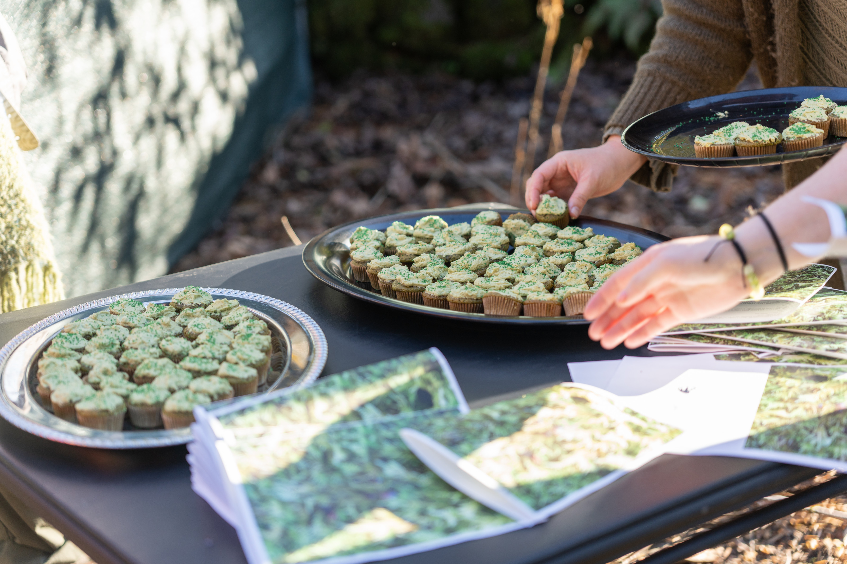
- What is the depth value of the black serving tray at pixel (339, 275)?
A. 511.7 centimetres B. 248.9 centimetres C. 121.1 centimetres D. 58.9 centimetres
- C.
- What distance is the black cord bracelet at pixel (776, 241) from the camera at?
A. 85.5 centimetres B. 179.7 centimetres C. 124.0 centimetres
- A.
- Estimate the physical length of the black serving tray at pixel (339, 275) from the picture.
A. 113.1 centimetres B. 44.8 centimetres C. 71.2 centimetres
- B.
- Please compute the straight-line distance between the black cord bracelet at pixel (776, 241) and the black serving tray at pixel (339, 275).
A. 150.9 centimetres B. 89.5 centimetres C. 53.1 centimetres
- C.
